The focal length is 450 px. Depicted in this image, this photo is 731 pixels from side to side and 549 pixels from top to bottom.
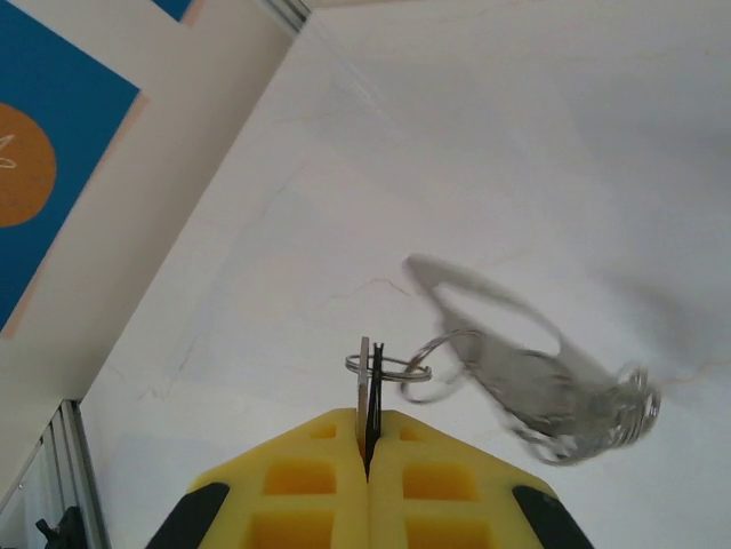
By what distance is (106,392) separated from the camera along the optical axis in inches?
25.32

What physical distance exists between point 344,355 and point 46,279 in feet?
1.705

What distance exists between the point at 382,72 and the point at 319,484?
0.494m

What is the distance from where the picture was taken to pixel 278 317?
1.493 feet

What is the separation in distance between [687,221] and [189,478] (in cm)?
47.5

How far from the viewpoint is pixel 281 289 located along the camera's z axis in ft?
1.534

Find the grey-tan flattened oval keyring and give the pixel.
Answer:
(520, 383)

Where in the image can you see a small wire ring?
(388,368)

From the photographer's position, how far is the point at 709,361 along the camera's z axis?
0.732ft

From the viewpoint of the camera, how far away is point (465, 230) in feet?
1.139

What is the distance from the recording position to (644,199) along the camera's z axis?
27.1 centimetres

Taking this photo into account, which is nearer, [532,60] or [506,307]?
[506,307]

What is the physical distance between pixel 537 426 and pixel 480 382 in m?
0.045

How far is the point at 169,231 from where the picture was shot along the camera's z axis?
729mm

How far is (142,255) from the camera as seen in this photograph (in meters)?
0.716

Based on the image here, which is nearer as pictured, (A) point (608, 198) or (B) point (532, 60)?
(A) point (608, 198)

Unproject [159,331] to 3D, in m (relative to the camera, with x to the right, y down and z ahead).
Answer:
(-0.277, 0.077, 0.607)

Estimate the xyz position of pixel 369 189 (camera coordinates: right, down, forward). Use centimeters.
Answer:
(0.6, -8.3, 43.7)
